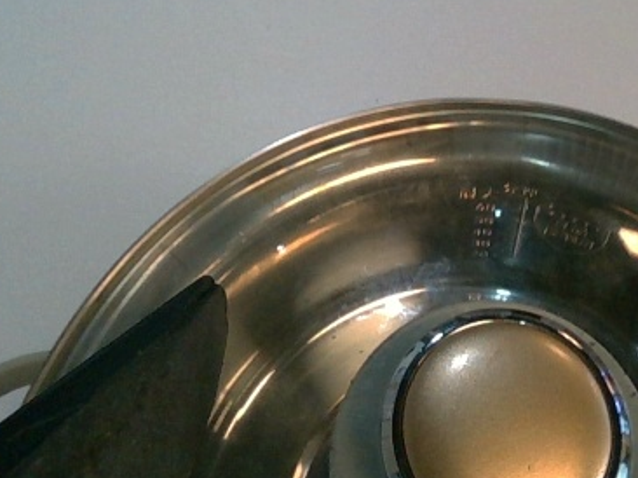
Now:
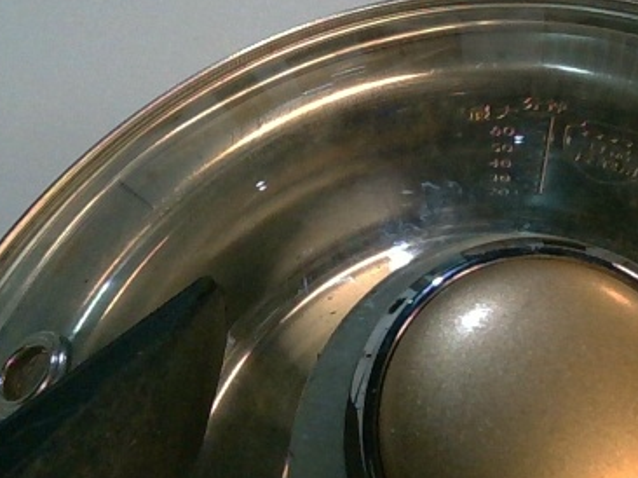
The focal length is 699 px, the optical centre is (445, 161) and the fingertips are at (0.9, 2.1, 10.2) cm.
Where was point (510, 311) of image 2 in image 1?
[486, 356]
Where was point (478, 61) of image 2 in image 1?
[468, 153]
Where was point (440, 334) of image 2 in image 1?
[442, 369]
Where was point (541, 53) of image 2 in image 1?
[520, 149]
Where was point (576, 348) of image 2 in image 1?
[526, 381]
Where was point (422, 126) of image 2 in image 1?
[420, 201]
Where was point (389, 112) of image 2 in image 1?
[394, 190]
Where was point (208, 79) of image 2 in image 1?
[248, 164]
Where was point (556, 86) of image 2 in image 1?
[531, 175]
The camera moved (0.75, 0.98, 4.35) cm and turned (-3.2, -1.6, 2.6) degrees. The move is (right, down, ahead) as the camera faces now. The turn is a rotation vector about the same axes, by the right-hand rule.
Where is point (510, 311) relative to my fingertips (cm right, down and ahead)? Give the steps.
Same point in image 1: (486, 356)
Lens distortion: too large to triangulate
Estimated depth ≈ 8.6 cm
Right of the camera = (x - centre x) * depth / focal length = (510 - 445) * 8.6 / 699 = 0.8 cm
Down from the camera = (y - centre y) * depth / focal length = (311 - 161) * 8.6 / 699 = 1.8 cm
From the fingertips = (right, down, depth) - fingertips = (0.8, 1.8, 8.6) - (0.9, 2.1, 10.2) = (-0.1, -0.3, -1.6) cm
If I closed now, would that point be between the fingertips? maybe
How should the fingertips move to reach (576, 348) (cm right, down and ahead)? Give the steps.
Same point in image 1: (526, 381)
Lens distortion: too large to triangulate
Estimated depth ≈ 8.3 cm
Right of the camera = (x - centre x) * depth / focal length = (576 - 445) * 8.3 / 699 = 1.6 cm
Down from the camera = (y - centre y) * depth / focal length = (348 - 161) * 8.3 / 699 = 2.2 cm
From the fingertips = (right, down, depth) - fingertips = (1.6, 2.2, 8.3) - (0.9, 2.1, 10.2) = (0.7, 0.1, -1.9) cm
If I closed now, would that point be between the fingertips? yes
